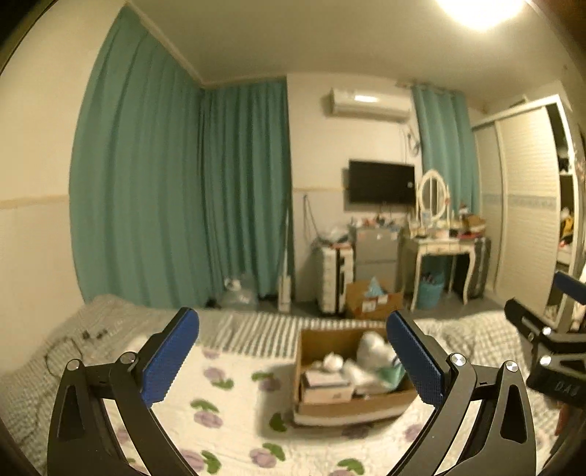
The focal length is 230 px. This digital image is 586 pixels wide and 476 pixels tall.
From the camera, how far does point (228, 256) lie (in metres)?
2.349

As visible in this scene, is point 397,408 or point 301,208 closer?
point 397,408

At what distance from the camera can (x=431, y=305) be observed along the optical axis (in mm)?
1851

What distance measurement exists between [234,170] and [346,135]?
1.203 meters

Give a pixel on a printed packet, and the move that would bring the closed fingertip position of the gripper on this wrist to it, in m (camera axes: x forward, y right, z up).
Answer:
(326, 383), offset (0.191, 0.060, -0.192)

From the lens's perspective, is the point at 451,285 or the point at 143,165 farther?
the point at 451,285

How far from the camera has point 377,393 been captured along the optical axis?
0.327 m

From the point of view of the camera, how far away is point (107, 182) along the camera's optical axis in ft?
2.908

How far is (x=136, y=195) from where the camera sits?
3.806ft

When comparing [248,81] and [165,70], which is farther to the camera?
[248,81]

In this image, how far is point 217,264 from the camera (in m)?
2.327

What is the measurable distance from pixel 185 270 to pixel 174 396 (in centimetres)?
163.9

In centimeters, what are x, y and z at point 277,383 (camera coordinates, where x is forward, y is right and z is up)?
(42.2, -2.9, -29.6)

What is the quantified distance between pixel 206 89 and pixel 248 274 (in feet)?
7.161

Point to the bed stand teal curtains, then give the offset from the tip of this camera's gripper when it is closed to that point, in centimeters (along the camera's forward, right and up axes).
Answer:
(183,205), offset (167.1, -93.6, 38.9)

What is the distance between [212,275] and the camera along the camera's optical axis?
2.341m

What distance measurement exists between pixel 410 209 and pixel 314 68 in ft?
6.013

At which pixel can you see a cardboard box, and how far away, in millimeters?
[352,406], 278 millimeters

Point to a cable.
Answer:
(70, 342)

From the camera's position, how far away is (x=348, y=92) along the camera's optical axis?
1.812m

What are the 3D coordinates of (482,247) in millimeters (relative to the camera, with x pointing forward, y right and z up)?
(1703, 1983, -13)
